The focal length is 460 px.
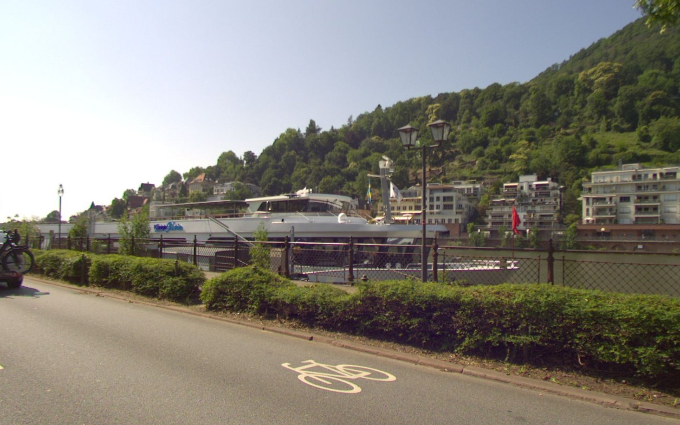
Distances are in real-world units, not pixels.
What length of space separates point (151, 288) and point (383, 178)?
19.1 meters

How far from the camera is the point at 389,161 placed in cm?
2796

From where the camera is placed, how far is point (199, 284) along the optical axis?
33.8 ft

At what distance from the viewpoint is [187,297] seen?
1001 centimetres

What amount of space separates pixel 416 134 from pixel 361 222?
20.0m

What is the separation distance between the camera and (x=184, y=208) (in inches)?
1560

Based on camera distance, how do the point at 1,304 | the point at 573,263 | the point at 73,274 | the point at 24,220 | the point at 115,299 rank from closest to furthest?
the point at 573,263, the point at 1,304, the point at 115,299, the point at 73,274, the point at 24,220

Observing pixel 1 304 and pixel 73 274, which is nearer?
pixel 1 304

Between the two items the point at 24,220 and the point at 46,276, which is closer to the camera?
the point at 46,276

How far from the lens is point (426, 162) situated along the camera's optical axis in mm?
10413

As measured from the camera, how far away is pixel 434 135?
33.1 feet

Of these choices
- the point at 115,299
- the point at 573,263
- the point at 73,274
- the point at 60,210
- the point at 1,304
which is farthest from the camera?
the point at 60,210

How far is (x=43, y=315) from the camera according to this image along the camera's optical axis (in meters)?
8.32

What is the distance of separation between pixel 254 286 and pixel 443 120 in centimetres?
522

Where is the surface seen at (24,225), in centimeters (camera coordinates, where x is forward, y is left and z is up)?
(3150, 2185, -85)

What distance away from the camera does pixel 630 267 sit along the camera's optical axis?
8253mm

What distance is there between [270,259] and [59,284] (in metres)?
6.32

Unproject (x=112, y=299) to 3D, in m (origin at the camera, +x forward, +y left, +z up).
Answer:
(11.13, 5.55, -2.06)

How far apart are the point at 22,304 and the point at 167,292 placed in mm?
2910

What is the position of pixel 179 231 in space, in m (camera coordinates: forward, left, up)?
(33.45, 11.69, -1.33)

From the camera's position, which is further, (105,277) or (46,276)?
(46,276)

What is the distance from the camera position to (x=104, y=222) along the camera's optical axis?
41.5 metres

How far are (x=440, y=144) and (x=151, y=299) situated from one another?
7.44m
